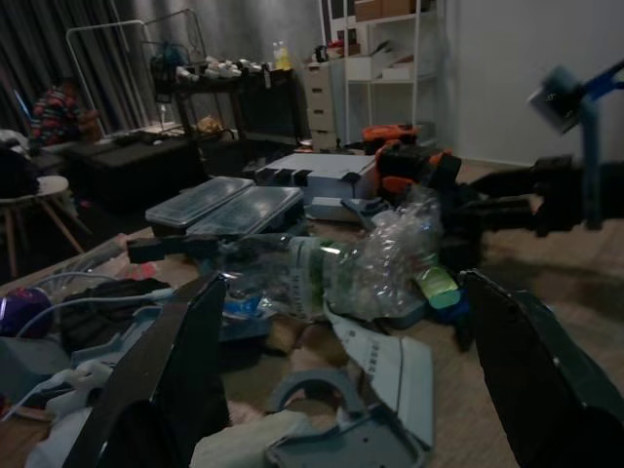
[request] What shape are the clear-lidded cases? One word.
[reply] Rectangular
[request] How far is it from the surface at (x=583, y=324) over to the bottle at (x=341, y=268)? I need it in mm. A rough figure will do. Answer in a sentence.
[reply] I'd say 196 millimeters.
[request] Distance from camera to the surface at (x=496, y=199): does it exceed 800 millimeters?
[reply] Nope.
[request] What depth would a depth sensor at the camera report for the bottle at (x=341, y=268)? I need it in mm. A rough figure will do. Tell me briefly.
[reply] Roughly 340 millimeters from the viewpoint.
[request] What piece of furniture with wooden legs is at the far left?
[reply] It is a small stool with a pale seat.
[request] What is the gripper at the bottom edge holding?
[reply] It doesn't appear to be holding anything; its black fingers are open.
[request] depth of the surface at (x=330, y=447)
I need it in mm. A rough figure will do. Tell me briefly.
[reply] Roughly 237 millimeters.
